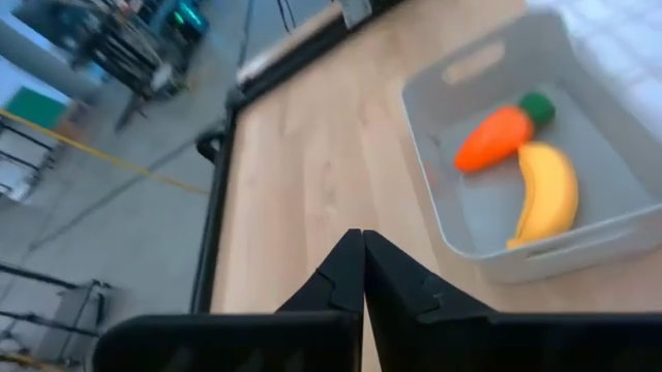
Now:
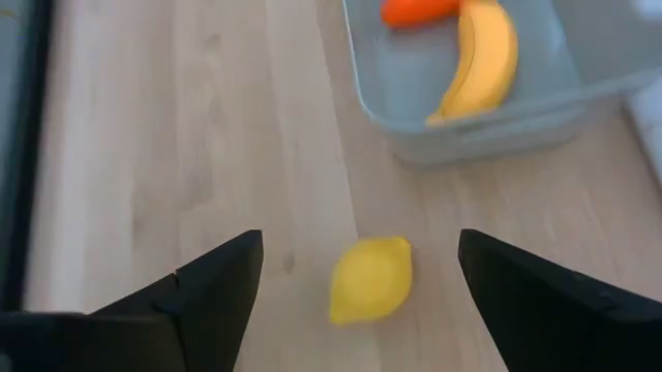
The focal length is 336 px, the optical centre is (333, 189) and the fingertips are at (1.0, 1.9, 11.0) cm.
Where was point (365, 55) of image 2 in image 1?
[447, 195]
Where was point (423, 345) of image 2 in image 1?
out of view
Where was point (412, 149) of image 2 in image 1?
[498, 270]
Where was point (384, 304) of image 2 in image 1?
out of view
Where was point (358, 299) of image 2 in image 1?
out of view
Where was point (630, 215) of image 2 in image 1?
out of view
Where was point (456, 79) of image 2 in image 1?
[525, 208]
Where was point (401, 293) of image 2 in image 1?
out of view
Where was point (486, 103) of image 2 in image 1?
[555, 226]
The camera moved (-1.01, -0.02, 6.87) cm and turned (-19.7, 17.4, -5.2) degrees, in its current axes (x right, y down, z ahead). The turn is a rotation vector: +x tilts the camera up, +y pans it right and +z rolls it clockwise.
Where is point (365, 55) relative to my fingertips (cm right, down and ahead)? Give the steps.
Match in image 1: (447, 195)
Lens distortion: small
Corrected for the turn = (447, 195) rotated by (19.7, -17.4, 5.2) degrees = (347, 84)
Parallax in y = 84 − 55 = 29 px
Pixels from centre = 84 − 189 = -105 px
Depth = (focal length × move down − pixels from centre × move ahead) ÷ parallax = (336 × (-0.02) − (-105) × 6.87) ÷ 29 = (-6.72 − (-721.35)) ÷ 29 = 714.63 ÷ 29 = 24.6 cm
Right of the camera = (x − centre x) × depth ÷ focal length = (365 − 333) × 24.6 ÷ 336 = 2.3 cm
Down from the camera = (y − centre y) × depth ÷ focal length = (55 − 189) × 24.6 ÷ 336 = -9.8 cm
Offset = (right, down, depth) − fingertips = (2.3, -9.8, 24.6) − (1.0, 1.9, 11.0) = (1.3, -11.7, 13.6) cm
If I closed now, would that point be between the fingertips? no
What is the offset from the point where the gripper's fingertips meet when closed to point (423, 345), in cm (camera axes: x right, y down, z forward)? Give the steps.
Match in image 1: out of view, so can't triangulate
Estimated depth ≈ 19.7 cm
Right of the camera ≈ 5.3 cm
Down from the camera ≈ 9.3 cm
Offset = (right, down, depth) − fingertips = (5.3, 9.3, 19.7) − (1.0, 1.9, 11.0) = (4.3, 7.4, 8.7) cm
If I closed now, would that point be between the fingertips? no
